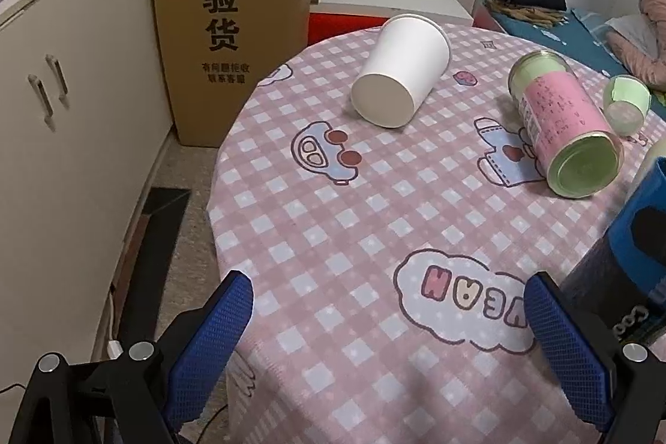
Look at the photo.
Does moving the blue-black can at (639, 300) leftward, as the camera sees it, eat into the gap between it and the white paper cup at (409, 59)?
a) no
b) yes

b) yes

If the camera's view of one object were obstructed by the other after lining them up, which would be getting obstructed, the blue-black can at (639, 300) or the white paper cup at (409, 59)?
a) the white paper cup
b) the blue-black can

a) the white paper cup

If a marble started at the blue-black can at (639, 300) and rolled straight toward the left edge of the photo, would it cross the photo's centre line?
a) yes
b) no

a) yes

